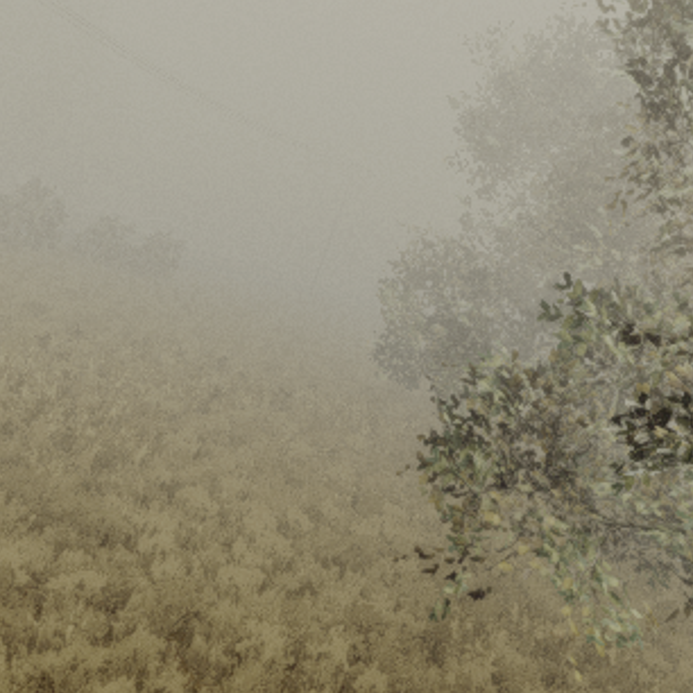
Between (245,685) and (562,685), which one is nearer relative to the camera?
(245,685)

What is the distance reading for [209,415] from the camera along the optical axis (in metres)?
17.3

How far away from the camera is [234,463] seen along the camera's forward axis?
47.6 ft

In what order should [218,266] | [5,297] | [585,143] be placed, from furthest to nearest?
1. [218,266]
2. [5,297]
3. [585,143]

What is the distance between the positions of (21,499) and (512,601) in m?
7.89

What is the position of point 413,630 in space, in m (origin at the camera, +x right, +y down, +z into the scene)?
(0.94, 3.62, 10.40)

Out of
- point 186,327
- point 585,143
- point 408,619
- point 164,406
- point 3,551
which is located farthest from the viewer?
point 186,327

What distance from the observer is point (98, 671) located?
8090 millimetres

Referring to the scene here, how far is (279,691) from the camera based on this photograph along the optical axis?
8735 mm

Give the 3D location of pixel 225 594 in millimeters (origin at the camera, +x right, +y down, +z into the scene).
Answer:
(-1499, 3050, 10255)

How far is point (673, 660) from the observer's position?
41.8 ft

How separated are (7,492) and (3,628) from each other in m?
3.17

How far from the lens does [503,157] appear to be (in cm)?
2244

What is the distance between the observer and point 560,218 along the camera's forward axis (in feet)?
66.2

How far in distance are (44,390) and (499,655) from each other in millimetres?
9765

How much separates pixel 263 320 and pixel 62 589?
90.6 ft

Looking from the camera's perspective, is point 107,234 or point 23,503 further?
point 107,234

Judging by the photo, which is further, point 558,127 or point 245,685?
point 558,127
